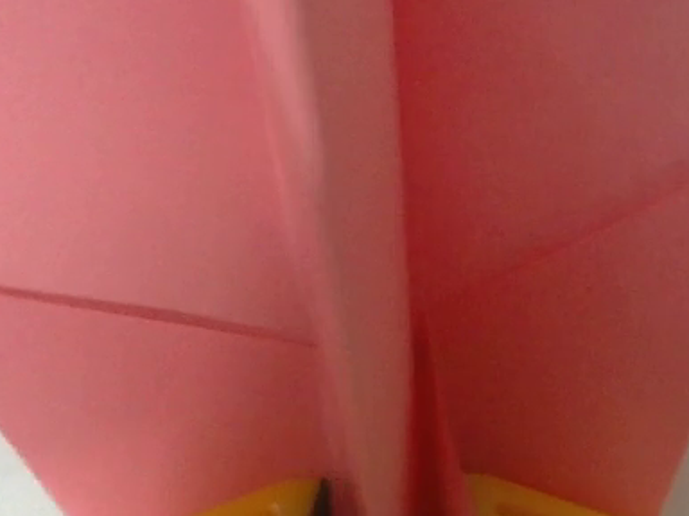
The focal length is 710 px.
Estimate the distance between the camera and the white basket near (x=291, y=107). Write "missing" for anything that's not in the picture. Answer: missing
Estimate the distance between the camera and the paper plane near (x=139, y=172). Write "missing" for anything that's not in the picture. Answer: The paper plane near (x=139, y=172) sits about 3.9in away.
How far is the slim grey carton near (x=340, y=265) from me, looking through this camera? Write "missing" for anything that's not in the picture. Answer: missing
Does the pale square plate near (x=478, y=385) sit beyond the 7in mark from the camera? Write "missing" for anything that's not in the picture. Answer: missing
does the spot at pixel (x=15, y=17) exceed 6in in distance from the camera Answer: No
